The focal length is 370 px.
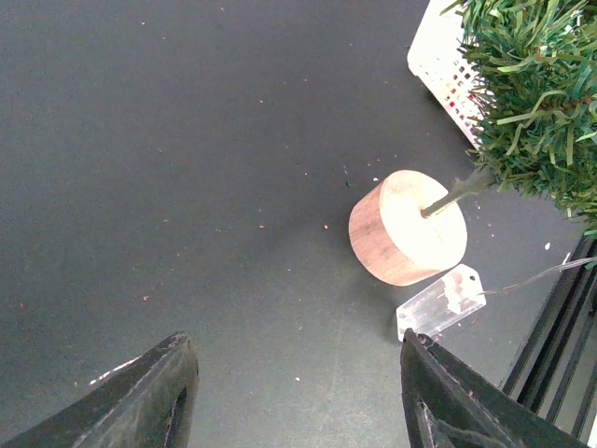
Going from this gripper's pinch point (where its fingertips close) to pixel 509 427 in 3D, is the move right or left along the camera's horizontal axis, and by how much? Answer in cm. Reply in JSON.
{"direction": "right", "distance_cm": 3.0}

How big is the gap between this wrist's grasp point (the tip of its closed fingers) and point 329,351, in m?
0.199

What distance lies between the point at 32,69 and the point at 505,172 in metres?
0.347

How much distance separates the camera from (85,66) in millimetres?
297

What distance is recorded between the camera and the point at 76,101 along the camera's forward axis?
282 millimetres

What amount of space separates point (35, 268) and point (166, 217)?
0.286 ft

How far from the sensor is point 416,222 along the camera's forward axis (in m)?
0.304

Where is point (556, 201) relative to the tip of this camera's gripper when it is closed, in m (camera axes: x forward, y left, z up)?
(0.101, -0.139, 0.047)

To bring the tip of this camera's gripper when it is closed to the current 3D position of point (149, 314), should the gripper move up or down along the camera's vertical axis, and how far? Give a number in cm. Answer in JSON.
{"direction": "down", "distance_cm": 2.5}

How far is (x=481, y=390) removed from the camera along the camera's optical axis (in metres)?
0.062

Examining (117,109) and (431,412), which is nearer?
(431,412)

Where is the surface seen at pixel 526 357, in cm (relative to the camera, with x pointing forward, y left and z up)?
(36.6, -23.0, -13.2)

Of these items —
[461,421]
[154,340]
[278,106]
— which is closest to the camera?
[461,421]

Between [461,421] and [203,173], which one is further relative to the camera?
[203,173]

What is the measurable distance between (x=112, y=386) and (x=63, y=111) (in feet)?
0.920

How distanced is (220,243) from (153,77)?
0.532 feet

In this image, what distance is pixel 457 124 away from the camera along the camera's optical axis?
18.48 inches

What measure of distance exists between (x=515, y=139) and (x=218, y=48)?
0.291 metres

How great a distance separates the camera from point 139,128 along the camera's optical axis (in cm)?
29.4

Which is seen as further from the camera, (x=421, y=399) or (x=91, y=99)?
(x=91, y=99)

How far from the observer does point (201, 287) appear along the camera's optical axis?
0.263m

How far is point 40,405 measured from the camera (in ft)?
0.662

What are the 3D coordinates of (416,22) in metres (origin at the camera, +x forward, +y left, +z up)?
(0.548, -0.177, 0.308)

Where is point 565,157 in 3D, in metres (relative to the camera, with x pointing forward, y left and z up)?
(0.176, -0.130, 0.034)

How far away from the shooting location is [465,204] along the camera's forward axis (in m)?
0.421

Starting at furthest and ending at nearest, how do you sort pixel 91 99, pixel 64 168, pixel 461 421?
pixel 91 99, pixel 64 168, pixel 461 421

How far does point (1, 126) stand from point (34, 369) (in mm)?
167
